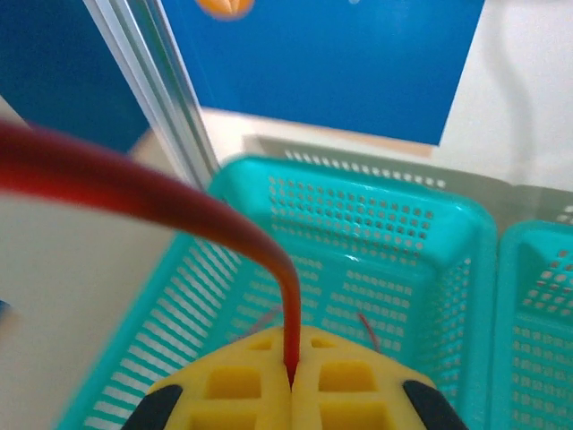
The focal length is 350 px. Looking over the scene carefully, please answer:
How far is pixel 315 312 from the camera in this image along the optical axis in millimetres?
368

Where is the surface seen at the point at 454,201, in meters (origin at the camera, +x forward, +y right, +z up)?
(0.306, 0.146, 0.012)

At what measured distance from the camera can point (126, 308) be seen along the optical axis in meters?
0.398

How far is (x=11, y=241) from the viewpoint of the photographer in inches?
10.28

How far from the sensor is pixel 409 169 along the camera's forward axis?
0.353m

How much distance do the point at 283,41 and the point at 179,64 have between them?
11.5 cm

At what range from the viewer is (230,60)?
324 mm

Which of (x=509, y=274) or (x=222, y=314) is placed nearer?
(x=509, y=274)

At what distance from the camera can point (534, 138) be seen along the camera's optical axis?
280mm

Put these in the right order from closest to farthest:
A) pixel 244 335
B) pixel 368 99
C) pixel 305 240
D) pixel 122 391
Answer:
1. pixel 122 391
2. pixel 368 99
3. pixel 244 335
4. pixel 305 240

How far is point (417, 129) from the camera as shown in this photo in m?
0.313

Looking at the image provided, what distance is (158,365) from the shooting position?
11.88 inches

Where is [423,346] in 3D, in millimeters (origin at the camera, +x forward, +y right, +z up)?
(319, 125, -120)

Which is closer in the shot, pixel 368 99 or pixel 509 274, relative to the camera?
pixel 509 274

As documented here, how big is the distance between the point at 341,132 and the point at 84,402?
307 millimetres

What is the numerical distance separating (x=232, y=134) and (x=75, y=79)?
166 millimetres

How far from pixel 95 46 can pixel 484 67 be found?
0.307 meters

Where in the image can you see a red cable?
(179, 202)
